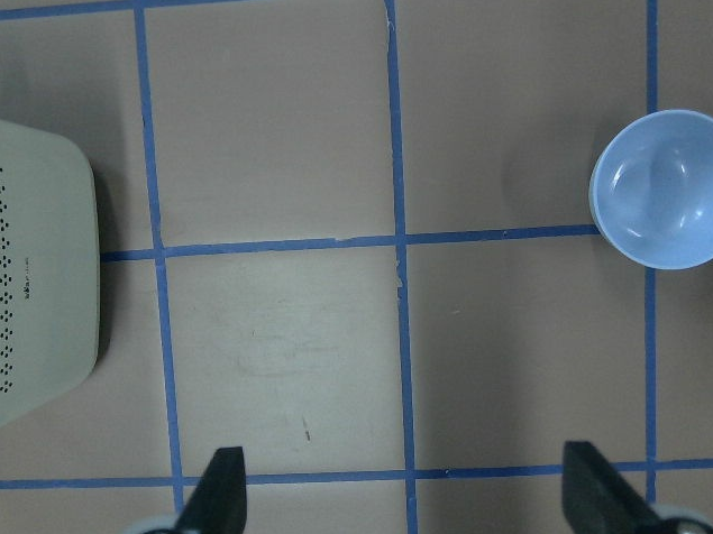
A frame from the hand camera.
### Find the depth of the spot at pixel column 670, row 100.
0.489 m

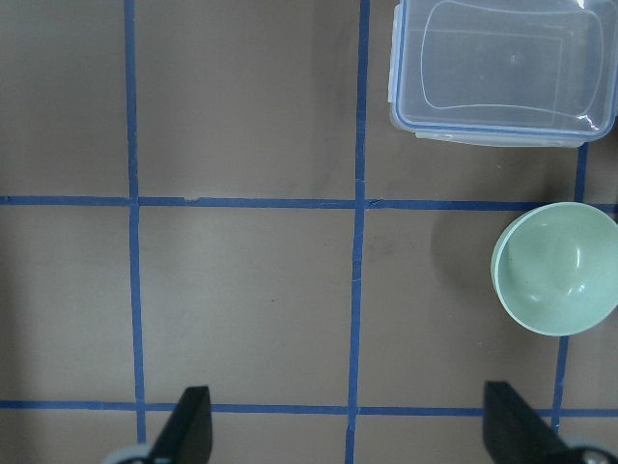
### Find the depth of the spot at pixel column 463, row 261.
0.496 m

